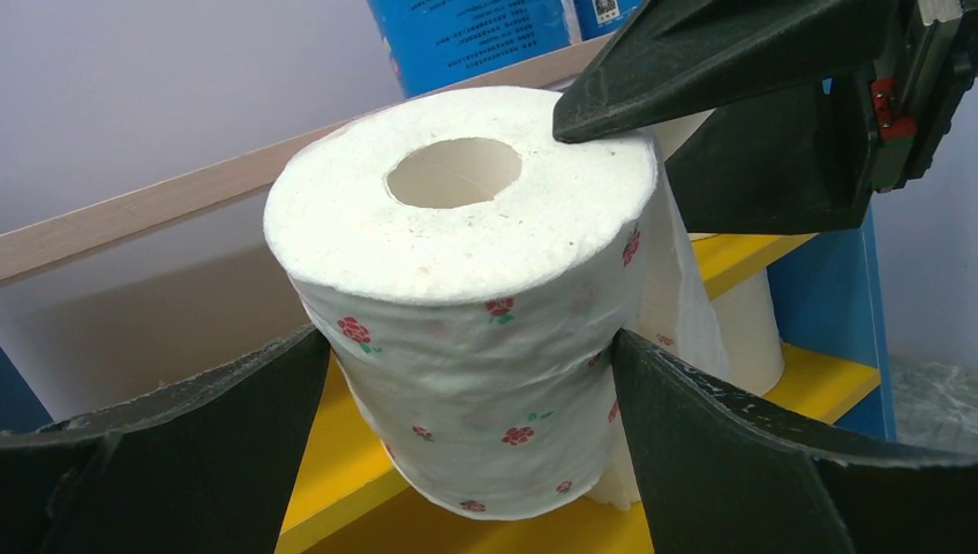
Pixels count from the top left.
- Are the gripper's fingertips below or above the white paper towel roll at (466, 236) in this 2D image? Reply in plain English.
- In the 2D image, the gripper's fingertips are below the white paper towel roll at (466, 236).
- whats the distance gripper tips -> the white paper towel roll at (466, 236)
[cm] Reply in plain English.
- From the end effector fingertips to the white paper towel roll at (466, 236) it is 4.9 cm.
